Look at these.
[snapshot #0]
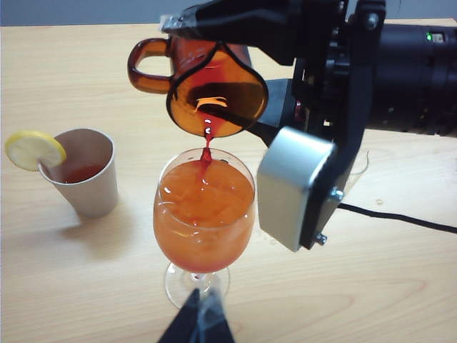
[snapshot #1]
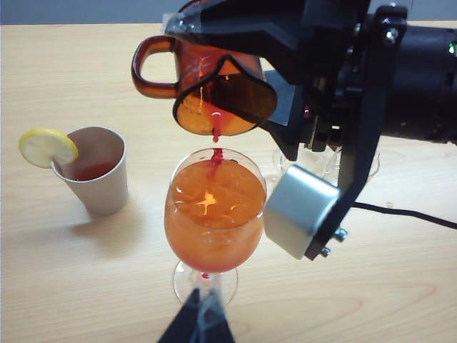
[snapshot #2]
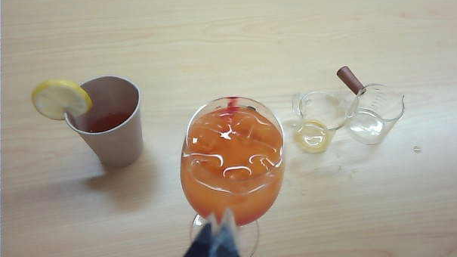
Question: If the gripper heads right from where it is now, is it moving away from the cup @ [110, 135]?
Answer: Yep.

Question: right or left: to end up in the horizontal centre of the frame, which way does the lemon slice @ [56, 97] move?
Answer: right

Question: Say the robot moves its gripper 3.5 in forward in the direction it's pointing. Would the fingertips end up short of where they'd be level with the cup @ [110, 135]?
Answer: Yep.

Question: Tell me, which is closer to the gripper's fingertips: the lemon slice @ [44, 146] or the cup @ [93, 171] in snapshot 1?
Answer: lemon slice

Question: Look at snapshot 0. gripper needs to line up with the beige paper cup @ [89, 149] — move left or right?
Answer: left

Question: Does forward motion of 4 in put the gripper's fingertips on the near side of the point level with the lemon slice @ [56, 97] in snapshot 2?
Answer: Yep.

